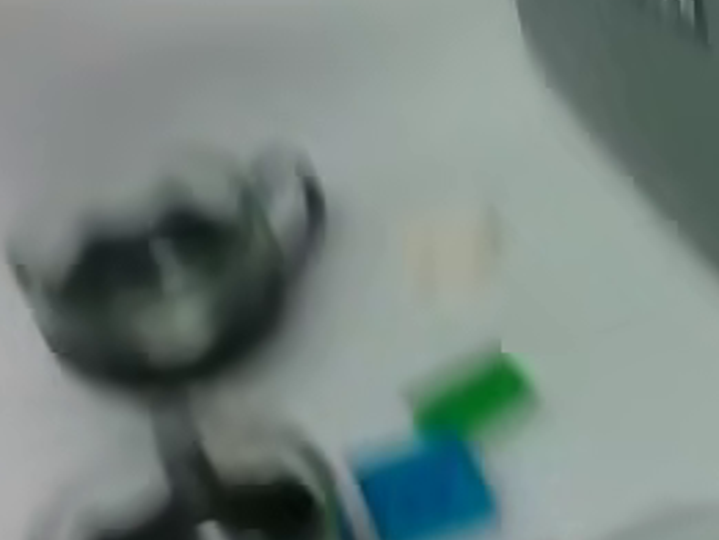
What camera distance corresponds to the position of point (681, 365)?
18.54 inches

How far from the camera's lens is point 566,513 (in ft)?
1.441

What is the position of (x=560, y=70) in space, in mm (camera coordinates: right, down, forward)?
(68, -67, 560)

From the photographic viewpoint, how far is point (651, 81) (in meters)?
0.479

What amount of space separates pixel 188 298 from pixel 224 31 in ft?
0.620

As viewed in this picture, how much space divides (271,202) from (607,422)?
16.5 cm

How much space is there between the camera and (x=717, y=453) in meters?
0.443

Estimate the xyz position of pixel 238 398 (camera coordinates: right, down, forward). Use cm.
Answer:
(-3.6, 3.9, 50.9)

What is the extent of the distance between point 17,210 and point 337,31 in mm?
139

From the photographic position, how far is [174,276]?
0.516 meters

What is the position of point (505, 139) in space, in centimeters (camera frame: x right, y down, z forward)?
(5.0, -4.5, 57.4)

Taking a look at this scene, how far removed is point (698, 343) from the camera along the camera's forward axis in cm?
47.6

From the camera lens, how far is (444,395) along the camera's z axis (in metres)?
0.484

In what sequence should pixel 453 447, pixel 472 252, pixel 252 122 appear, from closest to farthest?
pixel 453 447 → pixel 472 252 → pixel 252 122

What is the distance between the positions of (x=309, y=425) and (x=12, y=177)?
7.63 inches

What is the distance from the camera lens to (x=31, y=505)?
1.619 ft

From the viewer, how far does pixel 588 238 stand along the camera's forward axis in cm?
52.3

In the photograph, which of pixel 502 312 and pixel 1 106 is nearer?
pixel 502 312

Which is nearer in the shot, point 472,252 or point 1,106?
point 472,252

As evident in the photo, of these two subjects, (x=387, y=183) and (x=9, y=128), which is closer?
(x=387, y=183)

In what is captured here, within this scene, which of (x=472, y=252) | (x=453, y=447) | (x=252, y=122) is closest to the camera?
(x=453, y=447)

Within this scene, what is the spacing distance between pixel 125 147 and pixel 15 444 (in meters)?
0.150

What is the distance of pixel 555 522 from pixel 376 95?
0.222m
